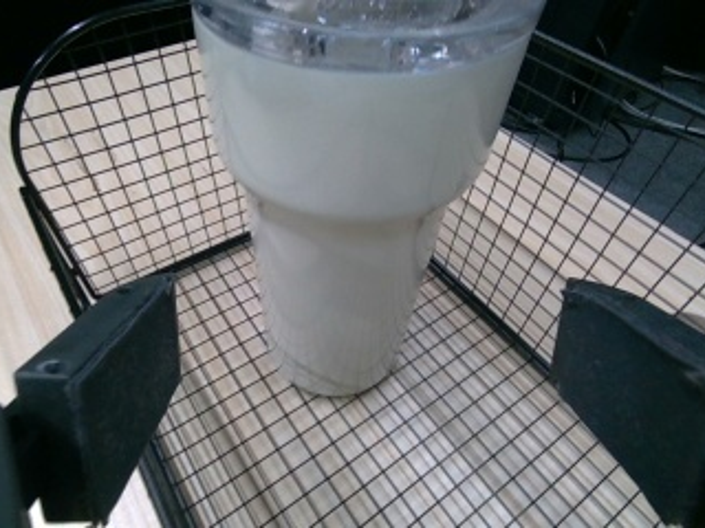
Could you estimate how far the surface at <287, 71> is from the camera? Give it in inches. 4.4
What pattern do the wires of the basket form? The wires cross each other to form a grid.
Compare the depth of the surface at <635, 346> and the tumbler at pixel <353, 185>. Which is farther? tumbler at pixel <353, 185>
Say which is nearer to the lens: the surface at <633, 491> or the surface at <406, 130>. surface at <406, 130>
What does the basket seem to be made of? Black metal wire
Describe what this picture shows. A white tumbler with a clear lid stands in a black wire basket on a light wood-look surface, with two dark gripper fingers on either side.
